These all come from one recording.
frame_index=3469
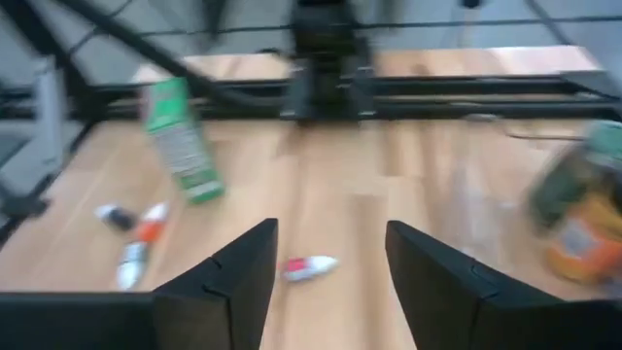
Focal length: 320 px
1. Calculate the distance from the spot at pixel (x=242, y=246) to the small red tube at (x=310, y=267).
~0.224m
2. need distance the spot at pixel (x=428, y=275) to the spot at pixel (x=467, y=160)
~0.348m
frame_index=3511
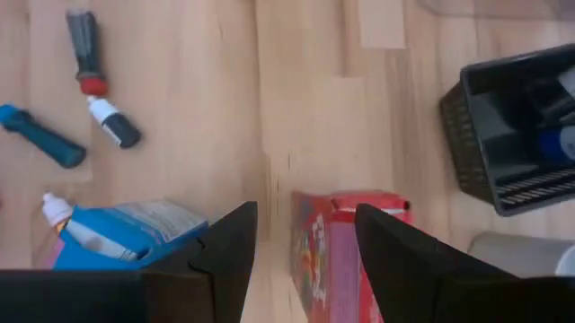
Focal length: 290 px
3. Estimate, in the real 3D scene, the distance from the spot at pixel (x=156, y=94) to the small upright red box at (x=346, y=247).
~0.201m
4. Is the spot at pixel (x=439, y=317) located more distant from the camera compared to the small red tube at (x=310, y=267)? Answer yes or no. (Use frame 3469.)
No
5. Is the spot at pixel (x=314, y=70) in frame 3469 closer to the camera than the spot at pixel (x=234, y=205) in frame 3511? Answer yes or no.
No
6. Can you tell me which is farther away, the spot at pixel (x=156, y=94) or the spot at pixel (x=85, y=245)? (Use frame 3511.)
The spot at pixel (x=156, y=94)
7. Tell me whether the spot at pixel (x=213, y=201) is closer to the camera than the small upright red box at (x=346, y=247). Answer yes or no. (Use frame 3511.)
No
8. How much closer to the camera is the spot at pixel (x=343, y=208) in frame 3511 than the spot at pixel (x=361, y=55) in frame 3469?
0.367m
